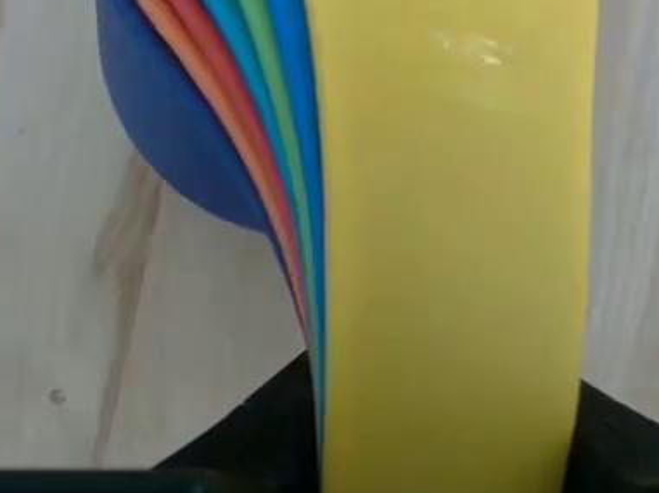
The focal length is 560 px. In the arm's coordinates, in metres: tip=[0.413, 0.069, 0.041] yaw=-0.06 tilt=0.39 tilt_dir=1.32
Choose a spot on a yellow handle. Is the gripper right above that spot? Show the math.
Yellow handle: at (450, 343)
Going straight down, the gripper lands at: (401, 356)
Gap right in the image ~ -0.004 m
Gap up in the image ~ 0.009 m
Image right, in the arm's axes = (cos(yaw), sin(yaw)) = (cos(-0.06), sin(-0.06)) = (0.998, -0.060)
Image up, in the arm's axes = (-sin(yaw), cos(yaw)) = (0.060, 0.998)
Move = gap right * image right + gap up * image up = -0.004 * (0.998, -0.060) + 0.009 * (0.060, 0.998) = (-0.003, 0.009) m
Goal = tip + move = (0.413, 0.069) + (-0.003, 0.009) = (0.410, 0.078) m
Length of the move = sqrt((-0.003)**2 + 0.009**2) = 0.009 m
Lined up (within 0.02 m)? 0.009 < 0.02, so yes
